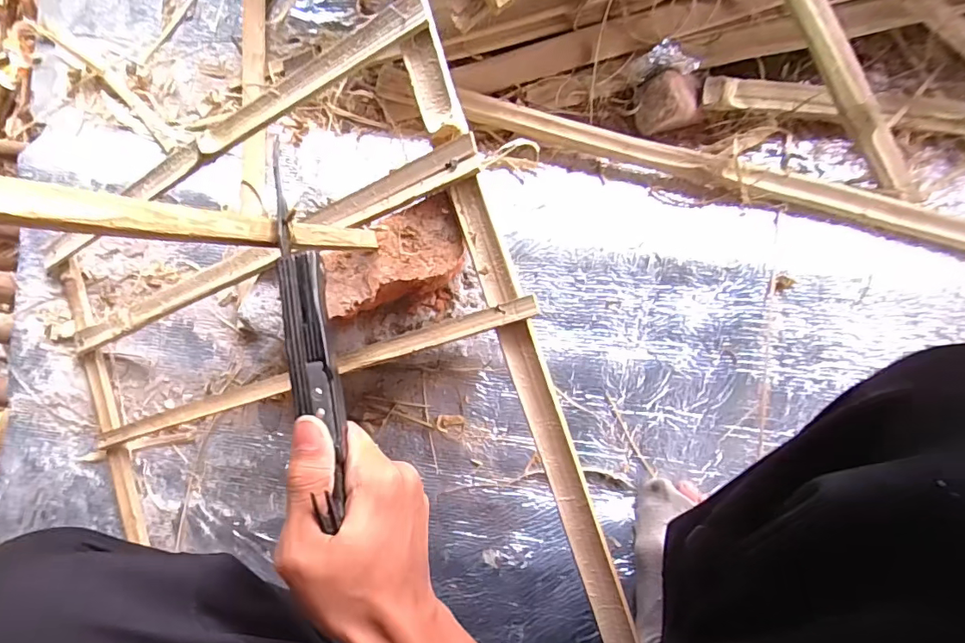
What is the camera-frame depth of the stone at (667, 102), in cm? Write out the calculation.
Edges: (632, 113), (702, 113)
Real size parallel to the image plane ≈ 6.8 cm
Apparent size = 702 - 632 = 70 px
Focal length ≈ 500 px
Depth = focal length × real size / apparent size = 500 × 6.8 / 70 = 48.6 cm
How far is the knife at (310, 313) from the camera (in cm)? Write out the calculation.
Edges: (274, 139), (340, 527)
Real size parallel to the image plane ≈ 21.5 cm
Apparent size = √((340 - 274)² + (527 - 139)²) = 394 px
Depth = focal length × real size / apparent size = 500 × 21.5 / 394 = 27.3 cm
